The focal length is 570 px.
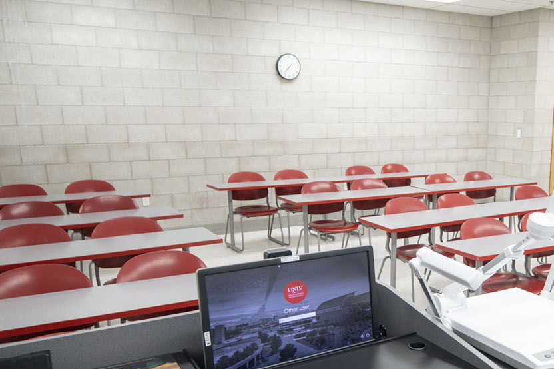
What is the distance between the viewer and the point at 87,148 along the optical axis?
6827 millimetres

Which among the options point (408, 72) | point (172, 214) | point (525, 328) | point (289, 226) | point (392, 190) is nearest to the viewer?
point (525, 328)

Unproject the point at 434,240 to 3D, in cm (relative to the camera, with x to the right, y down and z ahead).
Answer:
(153, 54, 533)

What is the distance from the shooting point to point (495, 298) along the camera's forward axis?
1676 millimetres

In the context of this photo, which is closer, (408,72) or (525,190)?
(525,190)

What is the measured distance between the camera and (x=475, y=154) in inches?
348

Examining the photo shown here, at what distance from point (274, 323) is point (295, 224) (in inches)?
243

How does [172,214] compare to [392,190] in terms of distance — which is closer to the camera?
[172,214]

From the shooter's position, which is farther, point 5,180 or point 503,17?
point 503,17

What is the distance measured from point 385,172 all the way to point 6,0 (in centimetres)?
434

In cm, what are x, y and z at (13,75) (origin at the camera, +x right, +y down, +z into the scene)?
(-247, -102, 656)

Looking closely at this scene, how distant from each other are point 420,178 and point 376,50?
6.26ft

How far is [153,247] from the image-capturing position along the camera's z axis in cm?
376

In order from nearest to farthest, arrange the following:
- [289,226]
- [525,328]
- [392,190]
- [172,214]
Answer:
[525,328] → [172,214] → [392,190] → [289,226]

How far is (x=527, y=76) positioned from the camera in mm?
7984

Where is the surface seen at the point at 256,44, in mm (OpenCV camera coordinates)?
(-160, -1664, 7399)

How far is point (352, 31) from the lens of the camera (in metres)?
7.84

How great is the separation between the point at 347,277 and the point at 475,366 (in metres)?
0.42

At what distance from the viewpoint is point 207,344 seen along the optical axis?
1432 mm

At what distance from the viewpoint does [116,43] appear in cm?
686

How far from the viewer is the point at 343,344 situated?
1.57 meters

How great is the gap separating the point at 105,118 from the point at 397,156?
12.6 feet

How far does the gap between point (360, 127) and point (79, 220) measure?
4.40 meters
